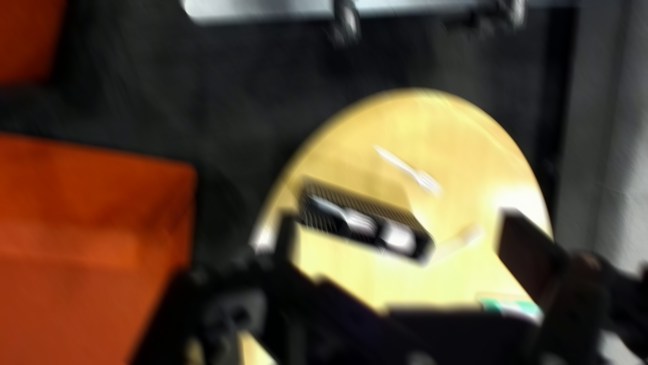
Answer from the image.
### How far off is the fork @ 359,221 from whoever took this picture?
660 mm

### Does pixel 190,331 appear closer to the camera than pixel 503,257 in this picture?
yes

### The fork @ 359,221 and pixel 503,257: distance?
504 mm

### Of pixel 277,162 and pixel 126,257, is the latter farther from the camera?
no

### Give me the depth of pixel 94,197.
790 mm

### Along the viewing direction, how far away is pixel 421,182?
763 mm

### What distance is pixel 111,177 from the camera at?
906 mm

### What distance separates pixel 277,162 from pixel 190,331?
1226 mm

